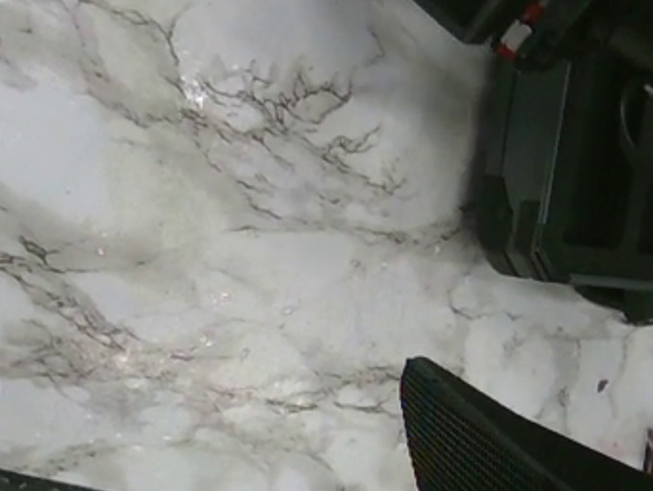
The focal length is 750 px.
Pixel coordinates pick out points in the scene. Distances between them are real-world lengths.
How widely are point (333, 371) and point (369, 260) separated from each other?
2.45 inches

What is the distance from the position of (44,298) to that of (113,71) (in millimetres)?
104

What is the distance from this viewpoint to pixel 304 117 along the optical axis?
36.6 cm

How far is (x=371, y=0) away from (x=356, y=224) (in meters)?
0.109

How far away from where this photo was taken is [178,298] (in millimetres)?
351

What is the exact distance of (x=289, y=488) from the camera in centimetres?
40.3

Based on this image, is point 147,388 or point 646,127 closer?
point 147,388

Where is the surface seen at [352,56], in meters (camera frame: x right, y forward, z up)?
(0.011, 0.373, 0.092)

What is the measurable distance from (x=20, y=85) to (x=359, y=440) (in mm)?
258

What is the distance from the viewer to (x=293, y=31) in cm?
35.6

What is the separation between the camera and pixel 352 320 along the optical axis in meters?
0.402

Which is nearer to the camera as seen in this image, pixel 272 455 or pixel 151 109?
pixel 151 109

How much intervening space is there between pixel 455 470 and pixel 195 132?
9.91 inches

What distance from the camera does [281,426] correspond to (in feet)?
1.291

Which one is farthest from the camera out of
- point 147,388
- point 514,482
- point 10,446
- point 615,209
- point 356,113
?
point 615,209

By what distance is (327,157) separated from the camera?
0.377m

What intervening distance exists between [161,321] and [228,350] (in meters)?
0.039

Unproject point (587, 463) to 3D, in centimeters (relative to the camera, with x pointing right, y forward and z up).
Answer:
(3.2, 9.5, -2.7)

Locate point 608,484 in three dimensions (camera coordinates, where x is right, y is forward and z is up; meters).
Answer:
(0.032, 0.088, -0.027)

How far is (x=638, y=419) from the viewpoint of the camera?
53.4 cm

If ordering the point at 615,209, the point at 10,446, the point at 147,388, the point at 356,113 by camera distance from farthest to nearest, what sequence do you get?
the point at 615,209, the point at 356,113, the point at 147,388, the point at 10,446

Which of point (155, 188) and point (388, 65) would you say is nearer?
point (155, 188)

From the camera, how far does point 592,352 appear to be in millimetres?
498
